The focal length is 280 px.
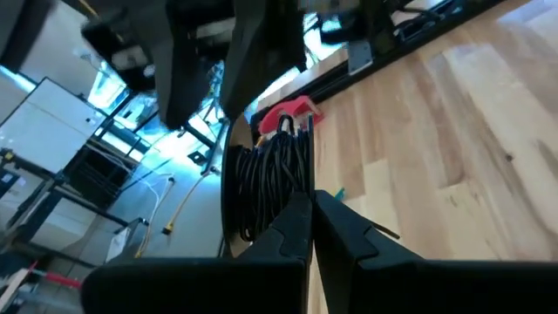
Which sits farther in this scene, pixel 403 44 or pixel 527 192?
pixel 403 44

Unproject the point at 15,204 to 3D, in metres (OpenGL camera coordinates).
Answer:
(-2.339, -0.392, -2.453)

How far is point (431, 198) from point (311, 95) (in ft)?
1.242

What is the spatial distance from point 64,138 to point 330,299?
14.910 feet

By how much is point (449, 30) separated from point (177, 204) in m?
2.865

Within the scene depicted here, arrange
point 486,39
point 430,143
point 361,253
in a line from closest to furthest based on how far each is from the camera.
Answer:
point 361,253 → point 430,143 → point 486,39

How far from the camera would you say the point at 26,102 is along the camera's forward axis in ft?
11.265

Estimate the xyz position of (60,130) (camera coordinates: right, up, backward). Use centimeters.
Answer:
(-286.3, 38.2, -361.5)

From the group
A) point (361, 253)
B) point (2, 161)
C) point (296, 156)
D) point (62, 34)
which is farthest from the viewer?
point (62, 34)

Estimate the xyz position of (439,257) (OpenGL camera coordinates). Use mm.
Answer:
(164, -102, -291)

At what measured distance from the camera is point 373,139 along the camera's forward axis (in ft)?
1.491

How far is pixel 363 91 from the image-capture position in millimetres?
547

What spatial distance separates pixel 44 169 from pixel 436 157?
3.134 meters

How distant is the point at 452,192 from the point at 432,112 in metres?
0.137

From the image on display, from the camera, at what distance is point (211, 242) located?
2.076 m

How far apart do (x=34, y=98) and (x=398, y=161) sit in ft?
14.963

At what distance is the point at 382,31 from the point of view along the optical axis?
51.4cm

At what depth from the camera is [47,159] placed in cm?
345.0

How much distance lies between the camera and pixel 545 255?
0.239 meters

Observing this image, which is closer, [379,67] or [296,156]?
[296,156]

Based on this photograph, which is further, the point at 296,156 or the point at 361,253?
the point at 296,156

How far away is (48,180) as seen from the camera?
2.540m

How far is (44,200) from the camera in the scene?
8.293 ft
